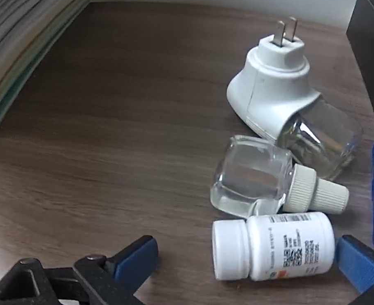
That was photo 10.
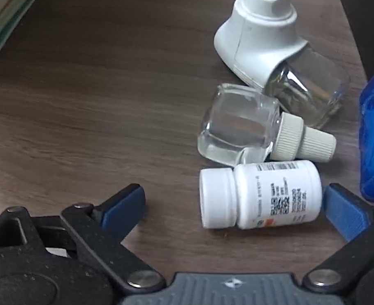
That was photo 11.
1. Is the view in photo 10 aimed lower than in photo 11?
No.
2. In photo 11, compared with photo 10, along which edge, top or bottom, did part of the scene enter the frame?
Bottom.
